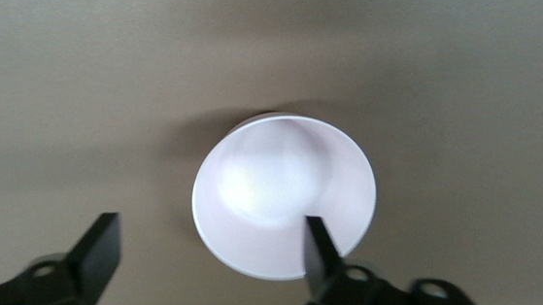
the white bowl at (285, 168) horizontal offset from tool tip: 4.7cm right
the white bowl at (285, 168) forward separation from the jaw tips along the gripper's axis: 11.6cm
